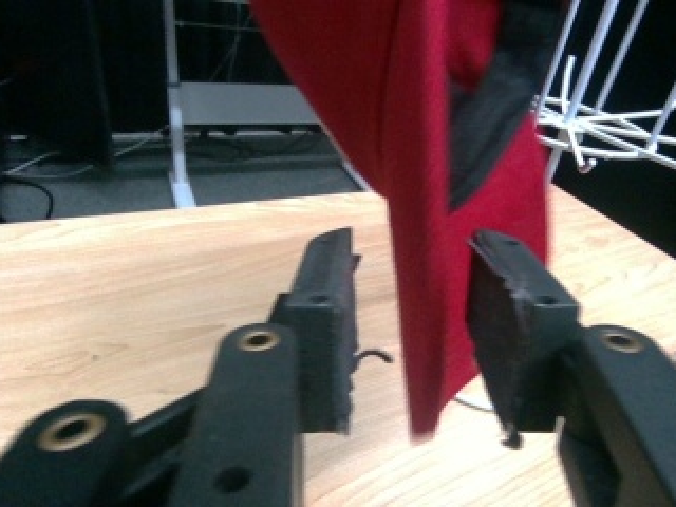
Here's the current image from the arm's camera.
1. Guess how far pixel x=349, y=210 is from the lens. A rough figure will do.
About 2 feet
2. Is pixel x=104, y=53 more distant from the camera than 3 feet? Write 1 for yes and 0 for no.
1
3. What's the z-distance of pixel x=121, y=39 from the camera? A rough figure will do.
About 6 feet
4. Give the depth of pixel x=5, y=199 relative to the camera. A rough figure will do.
About 5 feet
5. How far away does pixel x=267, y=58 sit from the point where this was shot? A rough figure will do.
About 6 feet
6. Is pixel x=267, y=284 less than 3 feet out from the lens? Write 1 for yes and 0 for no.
1
